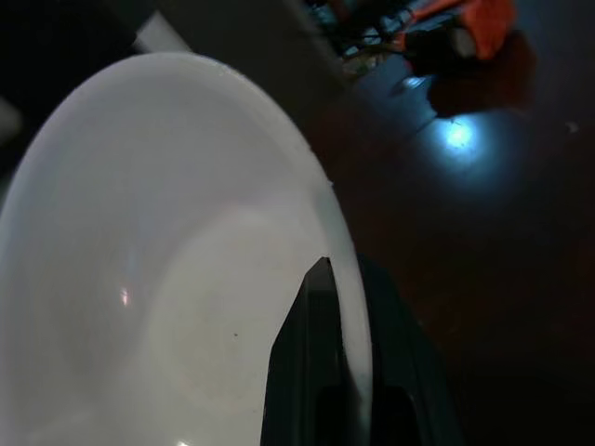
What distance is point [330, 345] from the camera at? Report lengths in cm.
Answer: I'd estimate 7 centimeters.
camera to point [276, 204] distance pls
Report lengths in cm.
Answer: About 12 centimeters.
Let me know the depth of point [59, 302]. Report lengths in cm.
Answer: Looks like 14 centimeters.
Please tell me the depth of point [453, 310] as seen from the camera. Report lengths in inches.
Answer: Around 9 inches.
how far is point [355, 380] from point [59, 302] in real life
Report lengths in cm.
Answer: My estimate is 13 centimeters.
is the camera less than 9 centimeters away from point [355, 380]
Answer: Yes.
